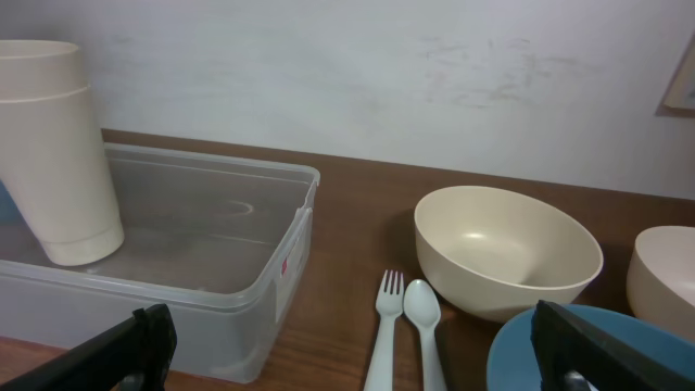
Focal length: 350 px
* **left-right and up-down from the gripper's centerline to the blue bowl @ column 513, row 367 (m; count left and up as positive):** (-0.109, -0.125)
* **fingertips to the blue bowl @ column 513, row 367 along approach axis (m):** 0.089
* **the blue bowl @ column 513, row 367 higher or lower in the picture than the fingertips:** lower
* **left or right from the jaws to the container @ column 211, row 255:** left
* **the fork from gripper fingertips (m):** 0.246
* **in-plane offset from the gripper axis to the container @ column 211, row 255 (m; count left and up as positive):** (0.146, -0.148)
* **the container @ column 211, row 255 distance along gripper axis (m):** 0.247
